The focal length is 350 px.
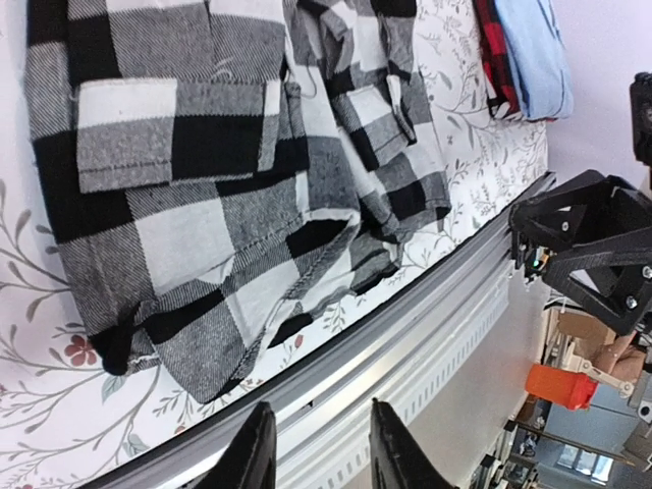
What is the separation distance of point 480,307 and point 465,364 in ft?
0.235

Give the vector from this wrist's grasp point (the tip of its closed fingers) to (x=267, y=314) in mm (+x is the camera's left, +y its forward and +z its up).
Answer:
(27, 67, 17)

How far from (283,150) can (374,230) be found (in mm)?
73

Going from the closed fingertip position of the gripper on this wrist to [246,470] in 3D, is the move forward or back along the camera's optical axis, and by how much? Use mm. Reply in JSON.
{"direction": "back", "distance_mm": 34}

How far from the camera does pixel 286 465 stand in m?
0.205

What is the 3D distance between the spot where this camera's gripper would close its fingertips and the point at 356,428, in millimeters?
185

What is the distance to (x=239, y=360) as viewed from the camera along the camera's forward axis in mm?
154

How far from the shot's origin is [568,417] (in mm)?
3548

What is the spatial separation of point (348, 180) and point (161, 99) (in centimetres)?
9.4

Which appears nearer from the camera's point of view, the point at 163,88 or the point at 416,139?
the point at 163,88

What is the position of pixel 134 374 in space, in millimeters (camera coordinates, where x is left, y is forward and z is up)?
(87, 137, -62)

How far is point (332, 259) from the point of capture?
165mm

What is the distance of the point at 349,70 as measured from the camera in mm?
172

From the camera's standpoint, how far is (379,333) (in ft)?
0.831

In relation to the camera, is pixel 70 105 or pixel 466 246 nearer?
pixel 70 105

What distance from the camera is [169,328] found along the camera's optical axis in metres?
0.135

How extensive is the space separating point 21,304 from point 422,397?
0.331 metres

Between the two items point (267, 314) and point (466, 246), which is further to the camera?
point (466, 246)

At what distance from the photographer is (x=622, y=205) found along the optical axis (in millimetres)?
163

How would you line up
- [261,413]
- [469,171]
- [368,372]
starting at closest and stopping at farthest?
[261,413]
[368,372]
[469,171]

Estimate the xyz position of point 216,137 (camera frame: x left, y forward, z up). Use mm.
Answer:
(44, 135, 43)

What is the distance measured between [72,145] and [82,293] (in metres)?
0.056

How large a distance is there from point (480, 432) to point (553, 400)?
1.021ft

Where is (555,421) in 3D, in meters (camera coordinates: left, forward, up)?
(-3.364, 3.768, -2.618)

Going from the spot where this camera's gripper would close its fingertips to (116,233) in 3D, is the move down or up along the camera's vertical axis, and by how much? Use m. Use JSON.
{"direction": "up", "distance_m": 0.054}

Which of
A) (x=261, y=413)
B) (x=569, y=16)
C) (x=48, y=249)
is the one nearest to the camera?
(x=261, y=413)

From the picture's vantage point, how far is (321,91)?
0.531 ft
